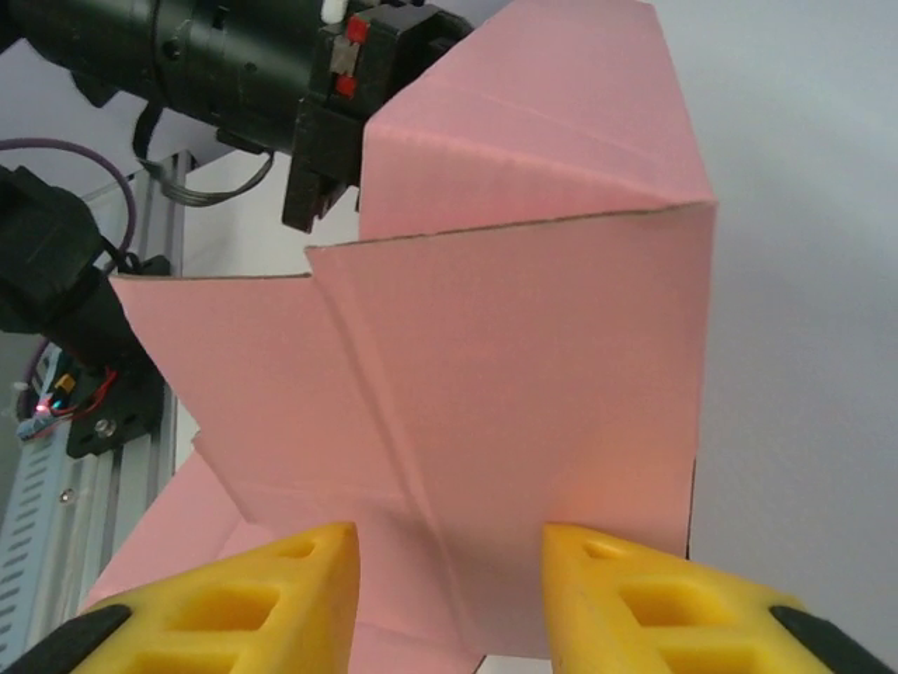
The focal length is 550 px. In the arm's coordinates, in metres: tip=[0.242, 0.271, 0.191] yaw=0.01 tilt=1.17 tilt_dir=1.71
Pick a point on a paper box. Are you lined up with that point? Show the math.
Paper box: pixel (479, 372)
Going straight down, the gripper lands at: (477, 566)
Gap right in the image ≈ 0.012 m
Gap up in the image ≈ 0.016 m
Image right, in the arm's axes = (cos(yaw), sin(yaw)) = (cos(0.01), sin(0.01)) = (1.000, 0.010)
Image up, in the arm's axes = (-sin(yaw), cos(yaw)) = (-0.010, 1.000)
Move = gap right · image right + gap up · image up = 0.012 · (1.000, 0.010) + 0.016 · (-0.010, 1.000) = (0.012, 0.016) m
Target = tip + move = (0.242, 0.271) + (0.012, 0.016) = (0.254, 0.287) m
Length of the move = √(0.012² + 0.016²) = 0.02000 m
Lined up (within 0.02 m)? 0.02000 ≥ 0.02, so no
